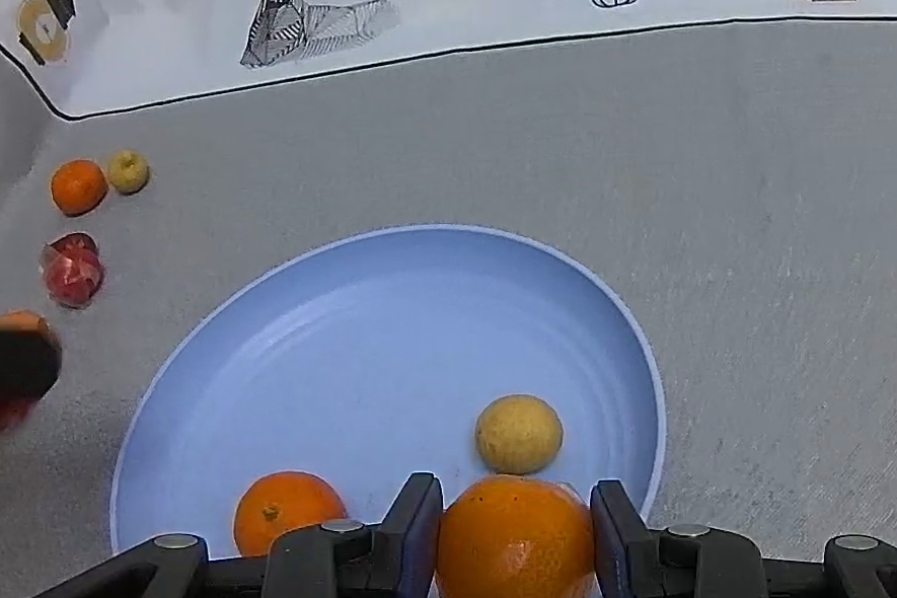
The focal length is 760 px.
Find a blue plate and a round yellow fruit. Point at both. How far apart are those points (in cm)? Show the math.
Blue plate: pixel (358, 363), depth ≈ 29.6 cm
Round yellow fruit: pixel (521, 432), depth ≈ 23.9 cm
Gap across the image ≈ 6.7 cm
Depth gap = 29.6 - 23.9 = 5.7 cm
Straight-line distance = sqrt(gap across the image^2 + depth gap^2) = sqrt(6.7^2 + 5.7^2) = 8.8 cm
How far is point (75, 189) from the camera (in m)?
0.417
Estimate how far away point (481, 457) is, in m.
0.248
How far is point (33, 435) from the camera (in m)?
0.309
